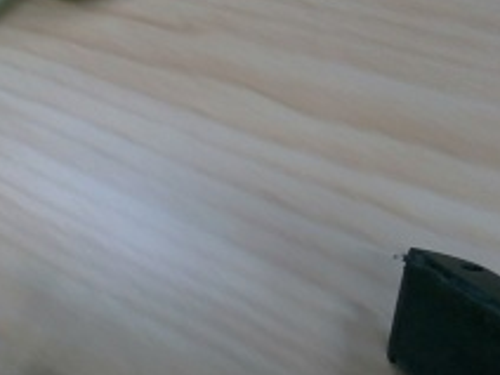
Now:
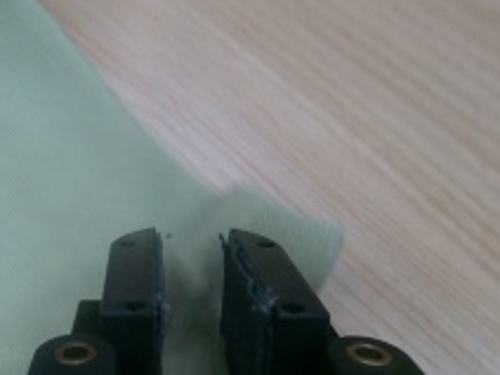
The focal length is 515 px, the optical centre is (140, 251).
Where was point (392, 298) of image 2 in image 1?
out of view
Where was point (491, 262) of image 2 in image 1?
out of view
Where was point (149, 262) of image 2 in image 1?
on the gripper
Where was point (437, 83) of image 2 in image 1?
out of view
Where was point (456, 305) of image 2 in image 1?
out of view
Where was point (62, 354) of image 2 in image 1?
on the gripper
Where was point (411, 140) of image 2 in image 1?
out of view
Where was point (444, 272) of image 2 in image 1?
out of view
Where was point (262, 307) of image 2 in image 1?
on the gripper
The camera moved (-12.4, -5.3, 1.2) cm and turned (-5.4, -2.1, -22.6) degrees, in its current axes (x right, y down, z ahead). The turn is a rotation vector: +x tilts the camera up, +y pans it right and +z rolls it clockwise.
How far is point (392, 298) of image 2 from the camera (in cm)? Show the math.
In image 1: out of view, so can't triangulate
Depth: about 12.0 cm
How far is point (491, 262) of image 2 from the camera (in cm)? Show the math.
In image 1: out of view, so can't triangulate
Depth: about 12.4 cm
